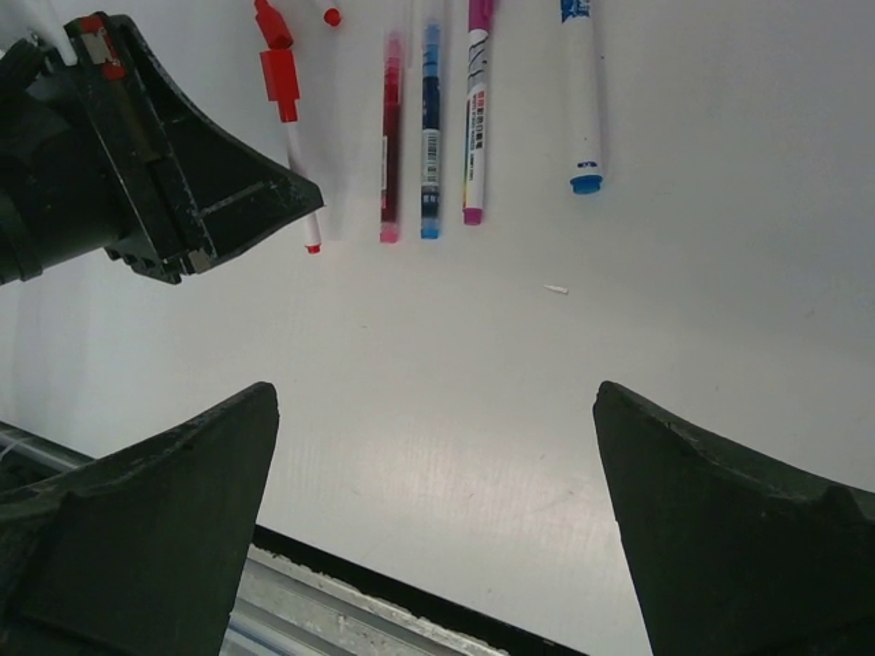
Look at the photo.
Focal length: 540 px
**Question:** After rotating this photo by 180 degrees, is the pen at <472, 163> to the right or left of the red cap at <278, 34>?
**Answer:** left

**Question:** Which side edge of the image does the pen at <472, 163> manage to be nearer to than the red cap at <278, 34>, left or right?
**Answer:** right

